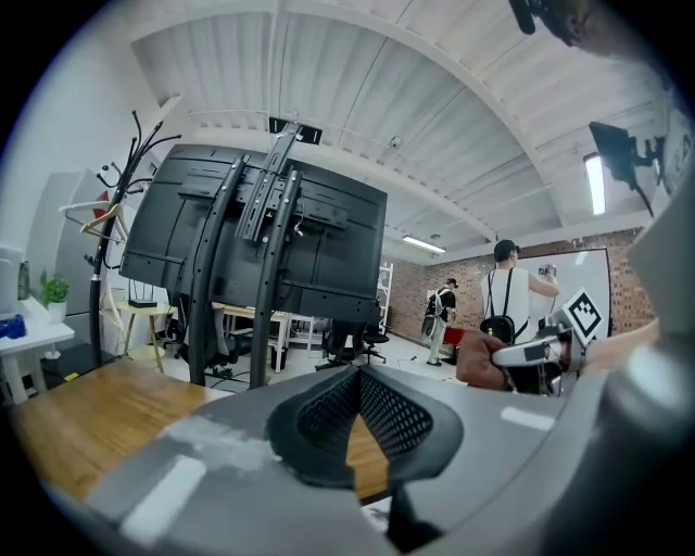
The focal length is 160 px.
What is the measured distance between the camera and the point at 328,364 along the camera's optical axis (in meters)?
2.14

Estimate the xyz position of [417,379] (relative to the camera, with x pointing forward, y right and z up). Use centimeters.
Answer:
(8.1, 3.7, -5.5)

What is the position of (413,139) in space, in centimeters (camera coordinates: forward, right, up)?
(143.0, 68.8, 160.1)

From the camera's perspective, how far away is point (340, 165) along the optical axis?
1.85 metres

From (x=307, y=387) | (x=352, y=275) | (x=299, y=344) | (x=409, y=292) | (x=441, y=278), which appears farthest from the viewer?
(x=409, y=292)

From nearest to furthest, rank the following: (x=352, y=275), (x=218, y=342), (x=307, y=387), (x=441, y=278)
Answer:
(x=307, y=387)
(x=352, y=275)
(x=218, y=342)
(x=441, y=278)

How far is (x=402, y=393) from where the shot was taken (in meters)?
0.07

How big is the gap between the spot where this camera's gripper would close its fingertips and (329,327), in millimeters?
2131

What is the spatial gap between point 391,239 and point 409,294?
196.9 centimetres

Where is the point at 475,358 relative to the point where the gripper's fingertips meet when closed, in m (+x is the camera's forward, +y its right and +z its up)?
(0.065, 0.155, -0.048)

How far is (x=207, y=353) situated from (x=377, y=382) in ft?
4.76

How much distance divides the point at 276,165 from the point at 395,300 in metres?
5.24

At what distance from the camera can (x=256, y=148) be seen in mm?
1610

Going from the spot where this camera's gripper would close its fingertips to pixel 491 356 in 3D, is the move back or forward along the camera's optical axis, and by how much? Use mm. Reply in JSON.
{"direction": "forward", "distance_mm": 69}

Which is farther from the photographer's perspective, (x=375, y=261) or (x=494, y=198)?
(x=494, y=198)

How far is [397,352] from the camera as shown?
11.657 ft

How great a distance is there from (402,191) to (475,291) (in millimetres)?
2635

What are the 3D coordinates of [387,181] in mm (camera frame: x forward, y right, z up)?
(2022, 486, 1381)

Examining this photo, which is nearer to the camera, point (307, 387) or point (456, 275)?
point (307, 387)

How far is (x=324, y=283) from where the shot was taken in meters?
0.64

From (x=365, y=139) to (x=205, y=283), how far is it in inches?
84.23

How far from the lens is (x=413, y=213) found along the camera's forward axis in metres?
2.90

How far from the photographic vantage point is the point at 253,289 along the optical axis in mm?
524

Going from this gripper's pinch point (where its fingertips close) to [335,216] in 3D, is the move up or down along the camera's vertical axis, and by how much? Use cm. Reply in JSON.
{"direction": "up", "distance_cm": 30.1}

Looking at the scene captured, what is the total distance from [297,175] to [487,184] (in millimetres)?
2610

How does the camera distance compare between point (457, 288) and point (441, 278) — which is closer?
point (457, 288)

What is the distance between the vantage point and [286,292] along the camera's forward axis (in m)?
0.58
